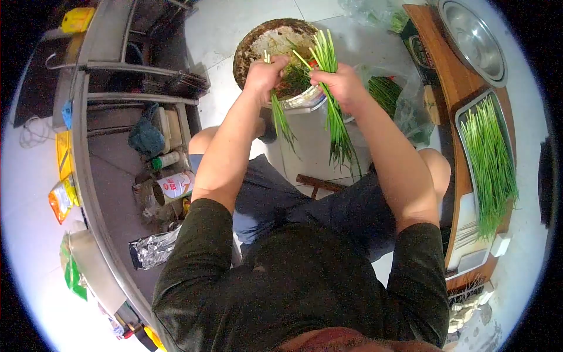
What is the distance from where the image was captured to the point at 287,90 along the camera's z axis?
0.60 m

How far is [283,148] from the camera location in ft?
2.83

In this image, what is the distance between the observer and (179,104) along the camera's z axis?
845mm

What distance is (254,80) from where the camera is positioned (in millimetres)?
311

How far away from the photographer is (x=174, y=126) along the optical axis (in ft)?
2.71

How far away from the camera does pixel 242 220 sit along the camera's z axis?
0.49 metres

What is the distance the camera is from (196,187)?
0.31 m

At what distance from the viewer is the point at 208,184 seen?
0.31m
